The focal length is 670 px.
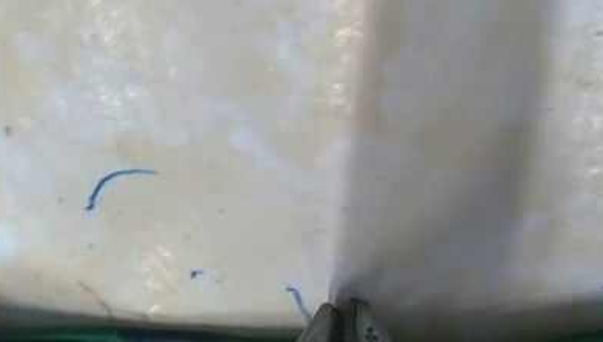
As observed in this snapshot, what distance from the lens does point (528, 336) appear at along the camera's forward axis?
5.47 inches

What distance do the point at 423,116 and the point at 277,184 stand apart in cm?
3.3

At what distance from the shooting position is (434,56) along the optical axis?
0.367 ft

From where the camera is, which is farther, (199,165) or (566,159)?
(199,165)

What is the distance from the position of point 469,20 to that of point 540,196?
36 millimetres

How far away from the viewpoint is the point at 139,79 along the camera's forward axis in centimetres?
13.0

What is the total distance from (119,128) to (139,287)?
0.044m

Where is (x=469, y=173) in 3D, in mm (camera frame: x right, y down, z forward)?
(31, 0, 122)

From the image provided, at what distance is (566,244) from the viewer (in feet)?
0.406

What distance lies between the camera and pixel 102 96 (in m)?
0.134

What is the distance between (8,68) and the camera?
13.7 cm

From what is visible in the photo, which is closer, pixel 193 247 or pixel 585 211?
pixel 585 211

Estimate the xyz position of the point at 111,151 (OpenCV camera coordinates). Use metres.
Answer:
(-0.038, -0.004, 0.141)

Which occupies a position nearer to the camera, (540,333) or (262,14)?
(262,14)

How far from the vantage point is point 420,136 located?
120 mm

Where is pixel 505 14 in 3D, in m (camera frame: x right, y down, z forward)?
(0.032, -0.025, 0.105)

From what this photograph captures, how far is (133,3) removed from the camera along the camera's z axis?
0.400 feet

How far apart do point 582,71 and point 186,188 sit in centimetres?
8.0

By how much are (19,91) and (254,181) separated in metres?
0.050

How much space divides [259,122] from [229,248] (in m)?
0.033

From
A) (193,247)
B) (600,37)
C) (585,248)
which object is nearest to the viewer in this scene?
(600,37)

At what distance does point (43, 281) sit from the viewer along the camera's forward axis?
0.554 ft

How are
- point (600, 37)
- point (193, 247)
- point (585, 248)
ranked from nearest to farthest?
point (600, 37)
point (585, 248)
point (193, 247)
